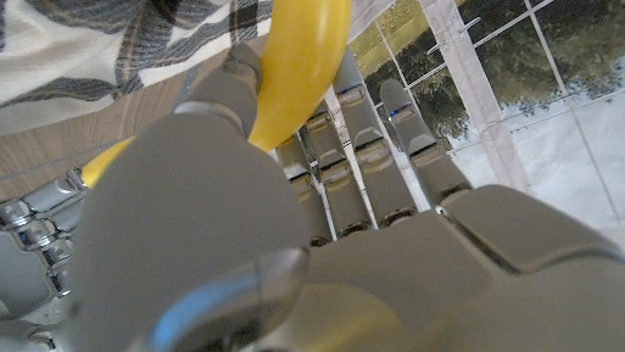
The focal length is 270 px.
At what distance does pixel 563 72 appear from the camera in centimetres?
33.2

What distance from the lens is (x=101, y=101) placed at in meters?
0.337

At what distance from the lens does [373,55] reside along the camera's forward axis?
505mm

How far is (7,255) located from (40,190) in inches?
1.84

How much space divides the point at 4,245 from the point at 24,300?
4.1 cm

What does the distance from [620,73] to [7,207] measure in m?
0.613

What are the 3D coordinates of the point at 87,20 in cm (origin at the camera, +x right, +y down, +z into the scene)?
(-15.7, -10.1, 19.5)

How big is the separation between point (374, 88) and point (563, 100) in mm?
289

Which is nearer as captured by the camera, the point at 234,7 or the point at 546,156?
the point at 234,7

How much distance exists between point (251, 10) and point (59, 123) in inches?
11.27

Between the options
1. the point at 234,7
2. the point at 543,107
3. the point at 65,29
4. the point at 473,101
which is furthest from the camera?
the point at 473,101

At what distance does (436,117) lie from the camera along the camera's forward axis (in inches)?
18.32

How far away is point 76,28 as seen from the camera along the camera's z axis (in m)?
0.201

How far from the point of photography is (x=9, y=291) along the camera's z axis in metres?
0.211

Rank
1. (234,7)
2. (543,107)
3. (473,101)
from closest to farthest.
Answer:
(234,7) → (543,107) → (473,101)

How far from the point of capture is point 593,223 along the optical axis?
36.6 cm

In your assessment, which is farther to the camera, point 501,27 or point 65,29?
point 501,27

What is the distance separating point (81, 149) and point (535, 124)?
0.714 metres

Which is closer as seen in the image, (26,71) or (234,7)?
(26,71)

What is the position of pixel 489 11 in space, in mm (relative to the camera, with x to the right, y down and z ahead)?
(247, -212, 363)

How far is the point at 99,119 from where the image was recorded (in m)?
0.412

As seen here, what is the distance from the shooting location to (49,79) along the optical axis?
22.2cm

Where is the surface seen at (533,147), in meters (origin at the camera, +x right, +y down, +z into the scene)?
(0.325, -0.038, 0.383)
